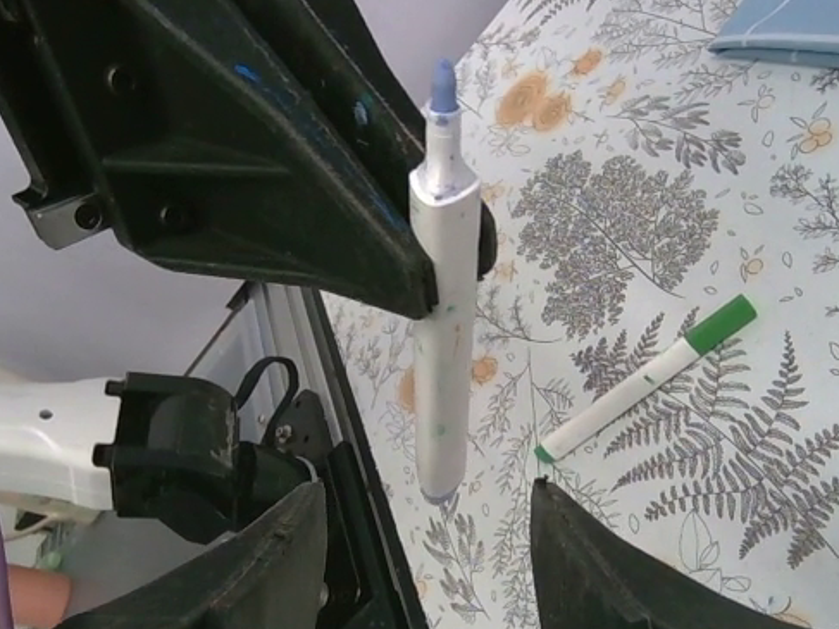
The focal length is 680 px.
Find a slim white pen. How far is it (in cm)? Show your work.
Position in the image: (734, 316)
Opposite edges: (538, 457), (750, 304)
Size in the image = sqrt((750 - 538)^2 + (457 - 304)^2) = 261 px
Physical size: about 12.4 cm
Distance from the camera = focal length * physical size / size in the image = 680 * 12.4 / 261 = 32.3 cm
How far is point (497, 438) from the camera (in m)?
0.38
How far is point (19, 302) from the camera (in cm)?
63.7
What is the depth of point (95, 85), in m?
0.13
